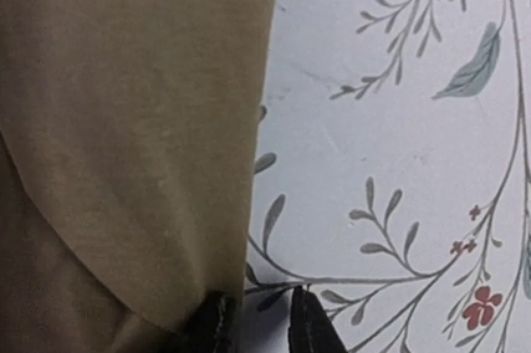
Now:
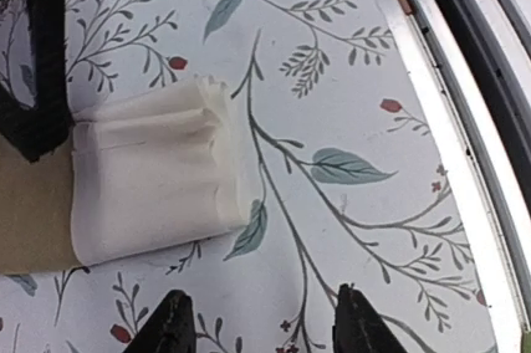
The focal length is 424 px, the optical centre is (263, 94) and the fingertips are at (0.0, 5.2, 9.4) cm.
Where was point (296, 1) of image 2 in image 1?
out of view
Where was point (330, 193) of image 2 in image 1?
out of view
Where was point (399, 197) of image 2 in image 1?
out of view
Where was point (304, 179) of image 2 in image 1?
out of view
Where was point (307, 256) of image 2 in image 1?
[523, 124]
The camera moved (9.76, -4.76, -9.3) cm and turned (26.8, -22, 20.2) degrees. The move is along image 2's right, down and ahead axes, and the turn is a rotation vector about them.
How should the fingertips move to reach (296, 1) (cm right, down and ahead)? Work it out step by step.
Same point in image 1: out of view, so can't triangulate
Estimated depth: about 20.2 cm
Right of the camera = (x - centre x) * depth / focal length = (296 - 263) * 20.2 / 424 = 1.6 cm
Down from the camera = (y - centre y) * depth / focal length = (1 - 94) * 20.2 / 424 = -4.4 cm
From the fingertips = (right, down, depth) - fingertips = (1.6, -4.4, 20.2) - (0.0, 5.2, 9.4) = (1.6, -9.6, 10.8) cm
Between the fingers? no
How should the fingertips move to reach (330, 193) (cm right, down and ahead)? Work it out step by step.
Same point in image 1: out of view, so can't triangulate
Estimated depth: about 16.4 cm
Right of the camera = (x - centre x) * depth / focal length = (330 - 263) * 16.4 / 424 = 2.6 cm
Down from the camera = (y - centre y) * depth / focal length = (193 - 94) * 16.4 / 424 = 3.8 cm
From the fingertips = (right, down, depth) - fingertips = (2.6, 3.8, 16.4) - (0.0, 5.2, 9.4) = (2.6, -1.4, 7.0) cm
Between the fingers? no
